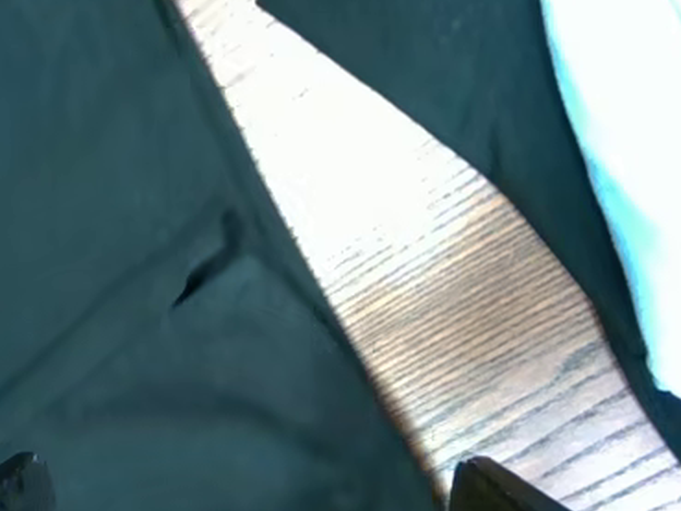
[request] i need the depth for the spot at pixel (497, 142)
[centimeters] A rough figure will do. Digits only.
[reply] 22
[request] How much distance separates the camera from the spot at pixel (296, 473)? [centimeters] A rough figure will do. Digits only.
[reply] 25
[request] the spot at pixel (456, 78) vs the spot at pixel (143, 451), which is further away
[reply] spot at pixel (143, 451)
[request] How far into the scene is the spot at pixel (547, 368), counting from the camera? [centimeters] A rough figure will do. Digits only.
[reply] 23
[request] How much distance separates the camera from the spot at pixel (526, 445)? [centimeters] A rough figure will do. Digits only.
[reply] 23
